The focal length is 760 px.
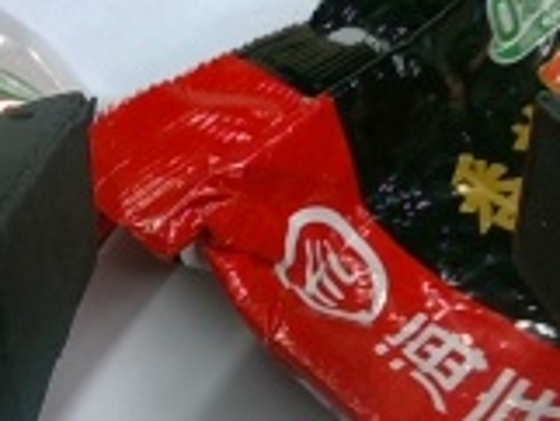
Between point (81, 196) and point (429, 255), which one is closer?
point (81, 196)

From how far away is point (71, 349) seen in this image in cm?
15.1

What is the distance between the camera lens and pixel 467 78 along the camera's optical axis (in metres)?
0.187

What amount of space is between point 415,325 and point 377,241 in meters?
0.021

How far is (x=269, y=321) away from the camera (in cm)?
13.8

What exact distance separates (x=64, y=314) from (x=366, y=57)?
100 millimetres

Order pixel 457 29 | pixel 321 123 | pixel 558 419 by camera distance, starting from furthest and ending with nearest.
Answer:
pixel 457 29 > pixel 321 123 > pixel 558 419

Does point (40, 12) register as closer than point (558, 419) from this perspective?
No

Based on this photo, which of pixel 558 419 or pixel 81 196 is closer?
pixel 81 196

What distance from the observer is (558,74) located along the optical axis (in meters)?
0.203

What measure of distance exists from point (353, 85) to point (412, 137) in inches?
0.91

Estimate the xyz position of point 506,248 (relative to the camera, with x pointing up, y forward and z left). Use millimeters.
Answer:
(-8, 168, -50)

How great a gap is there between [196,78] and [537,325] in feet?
0.288

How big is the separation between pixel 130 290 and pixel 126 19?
8.2 cm

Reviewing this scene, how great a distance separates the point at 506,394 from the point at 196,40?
121 millimetres

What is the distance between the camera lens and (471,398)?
0.140 meters

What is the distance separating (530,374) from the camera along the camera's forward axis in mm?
143

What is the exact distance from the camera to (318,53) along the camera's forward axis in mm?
175

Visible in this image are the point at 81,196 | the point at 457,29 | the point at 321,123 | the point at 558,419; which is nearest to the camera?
the point at 81,196

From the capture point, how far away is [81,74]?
0.618ft

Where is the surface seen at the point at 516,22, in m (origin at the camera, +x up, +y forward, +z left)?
(0.049, 0.196, -0.062)

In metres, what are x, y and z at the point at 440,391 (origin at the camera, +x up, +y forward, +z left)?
(-0.033, 0.139, -0.029)

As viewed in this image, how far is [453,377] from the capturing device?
14.3 cm
